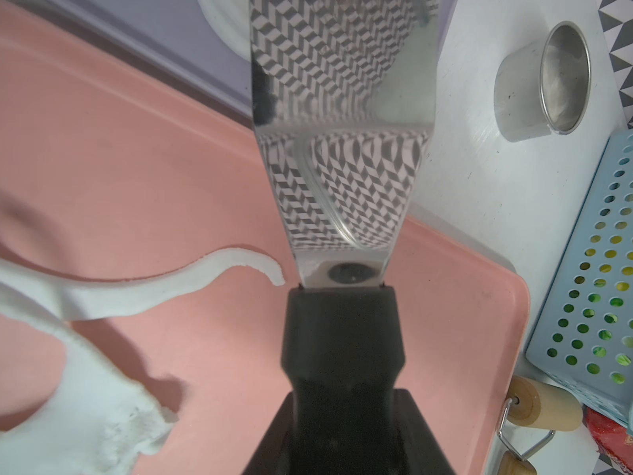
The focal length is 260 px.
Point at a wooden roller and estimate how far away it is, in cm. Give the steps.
Location: (548, 408)
Edges: (538, 427), (550, 385)
Span in pixels = √((550 − 538)² + (427 − 385)²) = 44 px
Real span ≈ 3.6 cm
Distance = focal length × real span ÷ span in pixels = 260 × 3.6 ÷ 44 = 21.3 cm
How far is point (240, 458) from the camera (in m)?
0.15
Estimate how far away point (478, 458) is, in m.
0.23
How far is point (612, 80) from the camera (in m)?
0.32
